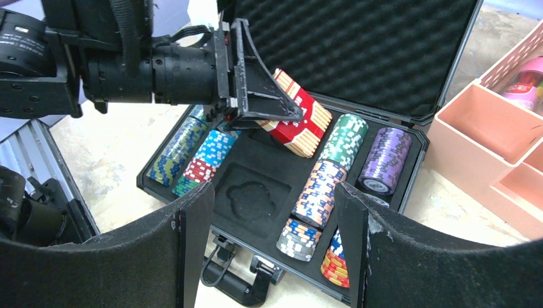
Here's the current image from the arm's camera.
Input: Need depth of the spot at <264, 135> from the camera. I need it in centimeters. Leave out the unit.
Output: 38.0
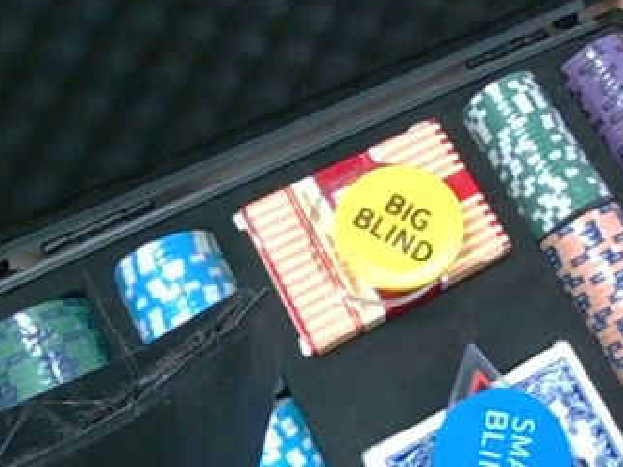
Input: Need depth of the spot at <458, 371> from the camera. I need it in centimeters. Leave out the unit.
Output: 32.3
